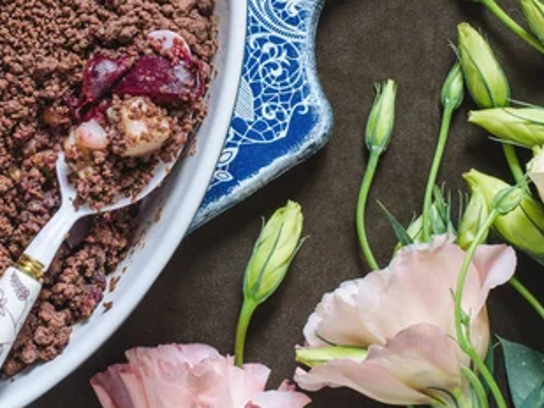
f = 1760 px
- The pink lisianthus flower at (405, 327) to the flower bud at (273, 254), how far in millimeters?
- Roughly 95 millimetres
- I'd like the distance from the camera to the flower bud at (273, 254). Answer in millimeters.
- Roughly 685 millimetres
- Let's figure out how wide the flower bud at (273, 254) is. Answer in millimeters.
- Roughly 16 millimetres
